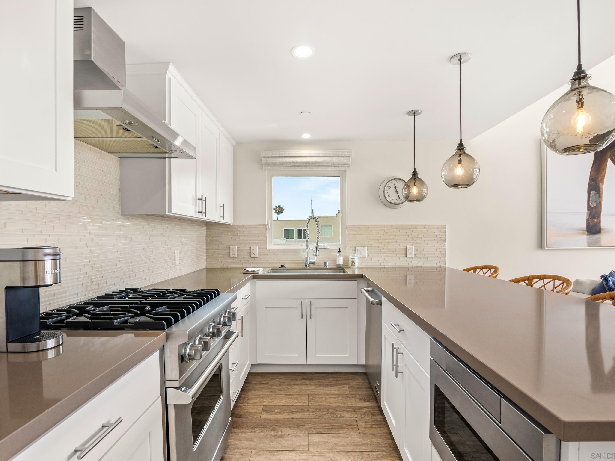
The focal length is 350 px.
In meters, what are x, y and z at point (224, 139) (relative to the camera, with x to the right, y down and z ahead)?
(-0.79, -0.86, 3.26)

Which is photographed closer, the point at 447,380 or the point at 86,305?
the point at 447,380

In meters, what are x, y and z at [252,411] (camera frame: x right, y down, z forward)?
(-0.37, 1.22, 2.34)

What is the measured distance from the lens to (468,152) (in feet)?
12.3

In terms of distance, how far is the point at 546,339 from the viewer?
3.41 feet

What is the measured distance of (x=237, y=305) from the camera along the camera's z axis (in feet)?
7.83

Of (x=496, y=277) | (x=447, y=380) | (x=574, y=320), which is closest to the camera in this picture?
(x=447, y=380)

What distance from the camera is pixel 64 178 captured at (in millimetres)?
1081

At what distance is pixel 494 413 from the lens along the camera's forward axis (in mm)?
827

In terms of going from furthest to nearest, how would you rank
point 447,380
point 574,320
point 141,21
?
1. point 141,21
2. point 574,320
3. point 447,380

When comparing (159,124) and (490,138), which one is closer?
(159,124)

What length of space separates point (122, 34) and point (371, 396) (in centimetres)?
273

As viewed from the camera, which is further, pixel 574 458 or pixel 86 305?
pixel 86 305

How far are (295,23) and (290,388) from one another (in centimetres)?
244

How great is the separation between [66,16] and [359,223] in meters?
3.03

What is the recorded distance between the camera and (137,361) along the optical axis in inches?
39.0

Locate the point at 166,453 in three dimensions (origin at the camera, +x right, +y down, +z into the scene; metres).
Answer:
(-0.49, 0.77, 1.19)

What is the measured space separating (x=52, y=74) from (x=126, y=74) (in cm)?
98

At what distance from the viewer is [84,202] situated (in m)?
1.72

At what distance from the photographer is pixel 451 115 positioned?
9.64 feet

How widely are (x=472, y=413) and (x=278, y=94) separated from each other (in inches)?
86.2

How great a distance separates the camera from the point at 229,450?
76.0 inches

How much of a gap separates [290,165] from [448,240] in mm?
1882
